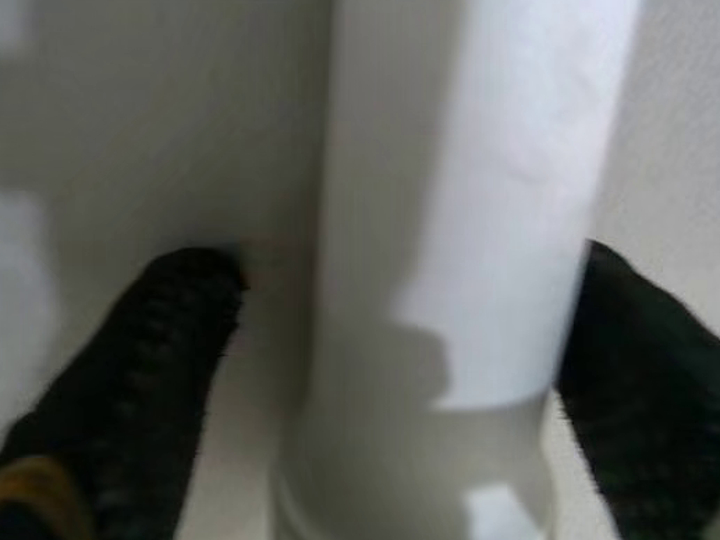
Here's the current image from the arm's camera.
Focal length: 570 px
The white table leg at (461, 203) lies at a distance from pixel (713, 132) of about 6.7 centimetres.
The Euclidean distance from pixel (64, 322) to pixel (386, 361) measures 6.0 centimetres.
Relative to the camera, the white table leg at (461, 203) sits at a depth of 6.5 centimetres.
Looking at pixel (22, 7) and pixel (713, 132), the one further back is pixel (713, 132).
